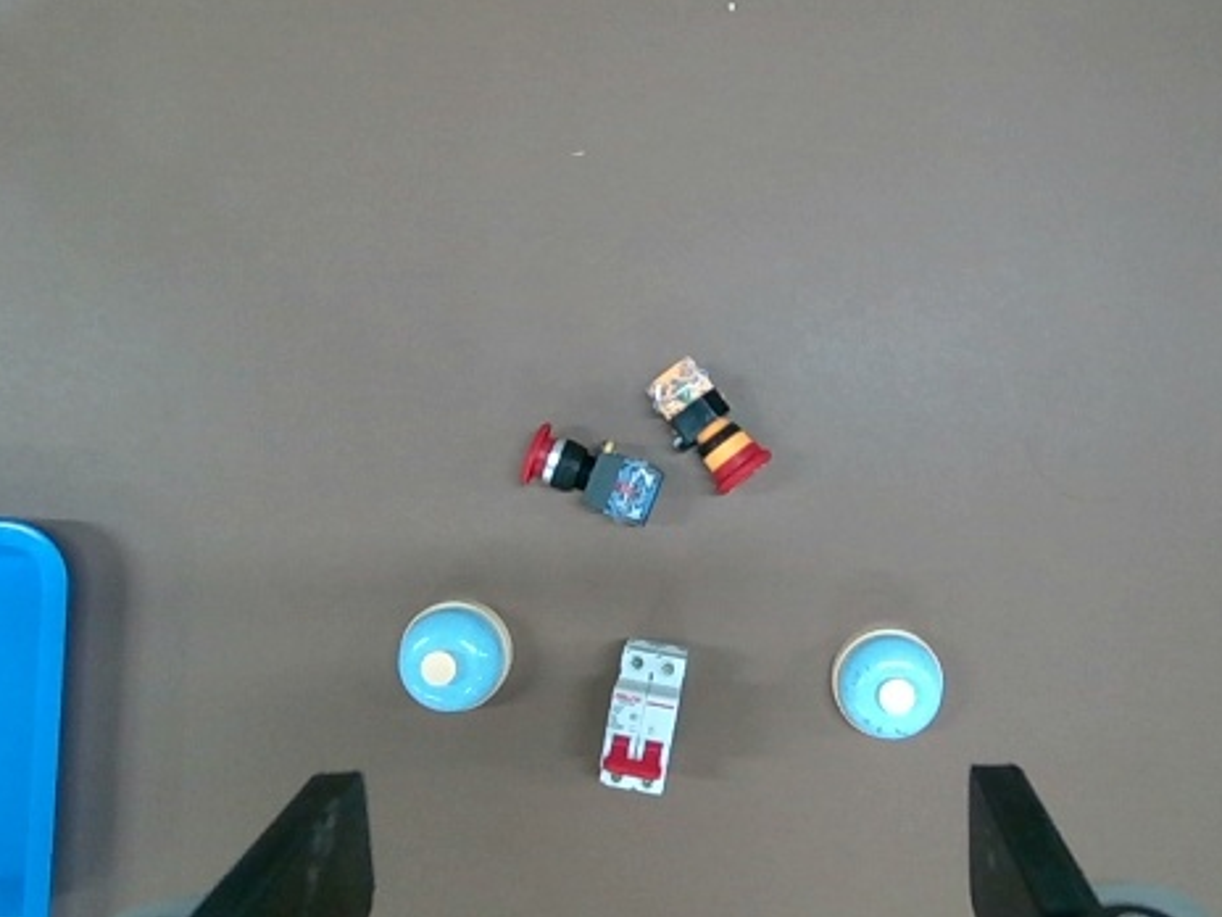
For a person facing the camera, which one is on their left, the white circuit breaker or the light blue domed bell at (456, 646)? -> the white circuit breaker
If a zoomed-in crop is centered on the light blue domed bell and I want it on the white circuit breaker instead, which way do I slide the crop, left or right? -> right
